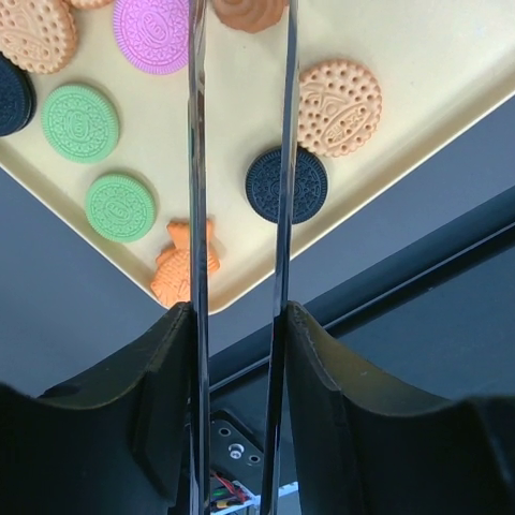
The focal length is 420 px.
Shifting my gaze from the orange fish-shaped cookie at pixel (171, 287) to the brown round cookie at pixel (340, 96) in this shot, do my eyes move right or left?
Right
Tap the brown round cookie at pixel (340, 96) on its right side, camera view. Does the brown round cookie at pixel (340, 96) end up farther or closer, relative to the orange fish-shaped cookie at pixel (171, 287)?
Closer
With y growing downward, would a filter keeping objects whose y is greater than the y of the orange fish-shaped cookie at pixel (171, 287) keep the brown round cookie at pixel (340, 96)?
No
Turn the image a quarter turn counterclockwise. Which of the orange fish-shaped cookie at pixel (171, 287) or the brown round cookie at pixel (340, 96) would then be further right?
The orange fish-shaped cookie
